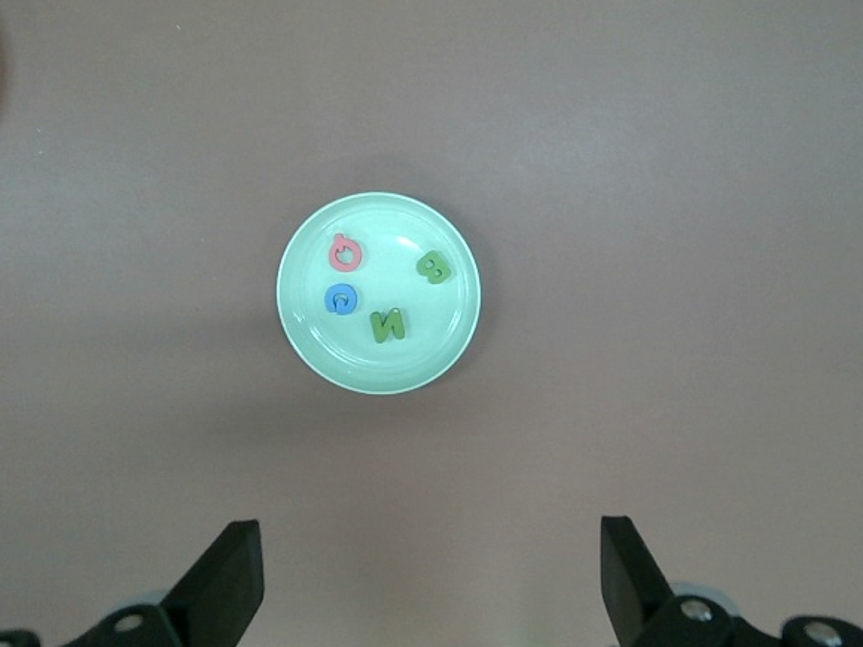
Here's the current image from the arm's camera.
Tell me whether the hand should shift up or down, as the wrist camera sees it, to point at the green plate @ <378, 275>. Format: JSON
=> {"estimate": "up"}
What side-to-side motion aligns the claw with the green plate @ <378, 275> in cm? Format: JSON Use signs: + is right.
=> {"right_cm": -7.6}
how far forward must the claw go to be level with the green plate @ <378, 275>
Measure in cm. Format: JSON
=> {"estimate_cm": 42.5}
